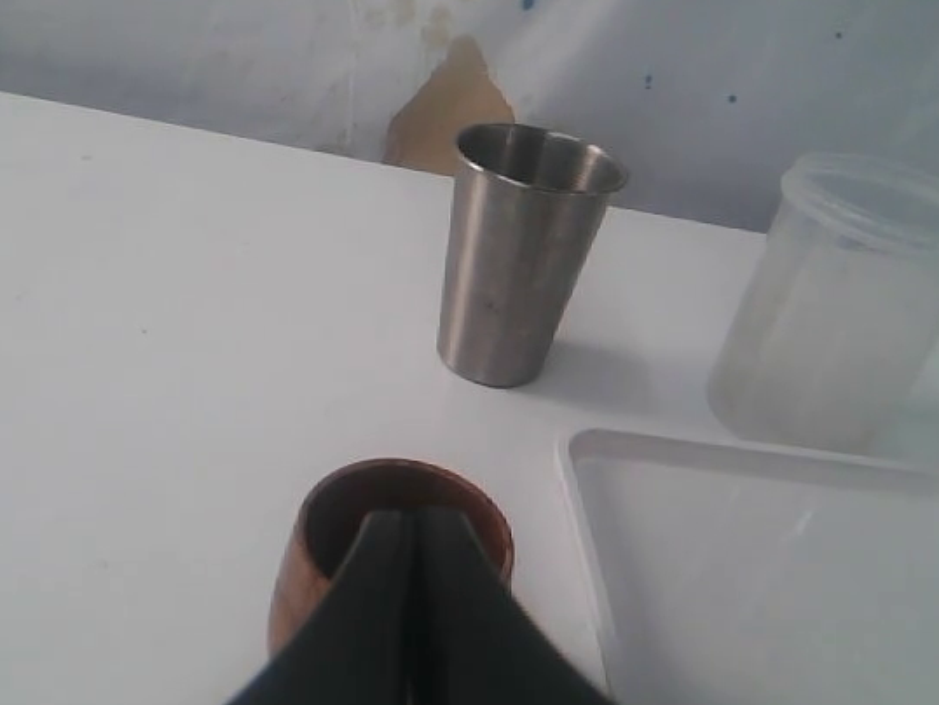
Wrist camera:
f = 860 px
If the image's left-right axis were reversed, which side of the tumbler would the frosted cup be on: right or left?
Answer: left
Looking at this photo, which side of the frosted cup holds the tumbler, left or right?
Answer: left
